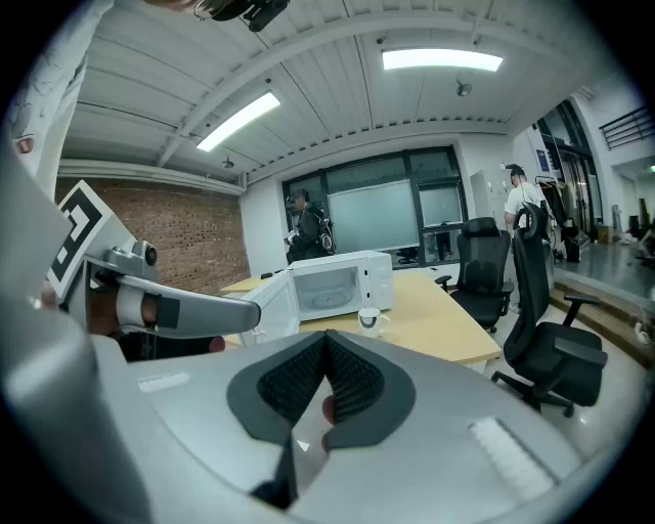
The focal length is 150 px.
Work out how far the surface at [382, 156] is from the camera's viewpoint. (Unit: feet) -> 8.3ft
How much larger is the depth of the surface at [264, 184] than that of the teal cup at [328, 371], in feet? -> I don't see a teal cup.
From the viewpoint of this shot, is the surface at [330, 286] under 1.8ft away? -> no
